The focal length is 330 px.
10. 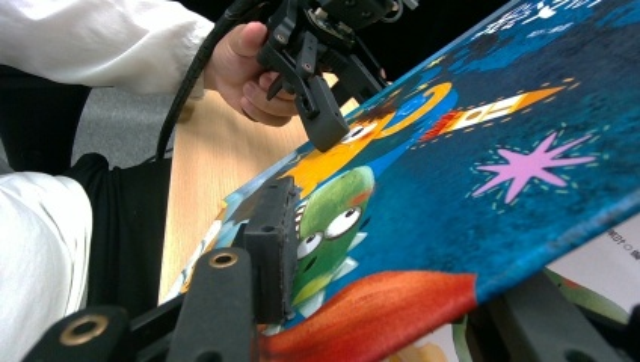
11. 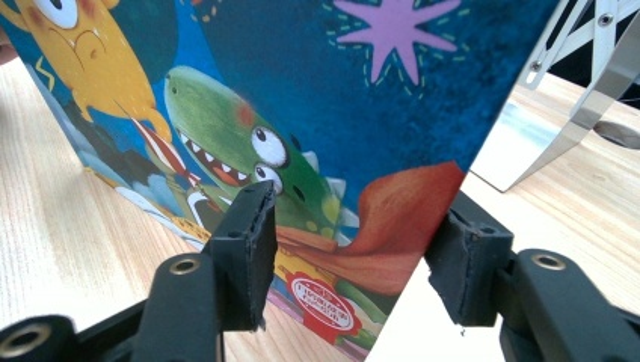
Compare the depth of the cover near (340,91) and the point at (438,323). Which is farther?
The point at (438,323).

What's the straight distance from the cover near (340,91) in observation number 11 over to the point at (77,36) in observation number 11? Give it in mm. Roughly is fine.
About 105 mm.

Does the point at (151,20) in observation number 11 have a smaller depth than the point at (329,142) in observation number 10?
Yes.

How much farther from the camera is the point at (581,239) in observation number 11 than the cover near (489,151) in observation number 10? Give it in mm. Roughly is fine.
143 mm.

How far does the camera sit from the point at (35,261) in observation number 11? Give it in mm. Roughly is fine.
About 174 mm.

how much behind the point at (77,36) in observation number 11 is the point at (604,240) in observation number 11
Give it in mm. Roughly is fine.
About 109 mm.

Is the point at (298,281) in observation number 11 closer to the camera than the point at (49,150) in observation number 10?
Yes.

